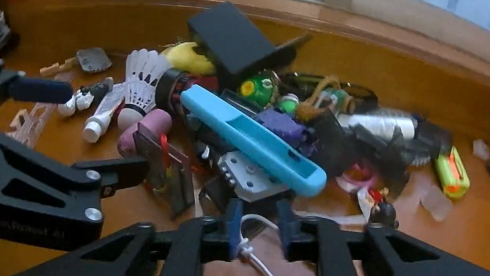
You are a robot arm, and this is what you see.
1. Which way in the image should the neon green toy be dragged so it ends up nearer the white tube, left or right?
Left
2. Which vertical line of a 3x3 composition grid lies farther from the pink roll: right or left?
Right
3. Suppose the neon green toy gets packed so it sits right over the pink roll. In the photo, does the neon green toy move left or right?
Left
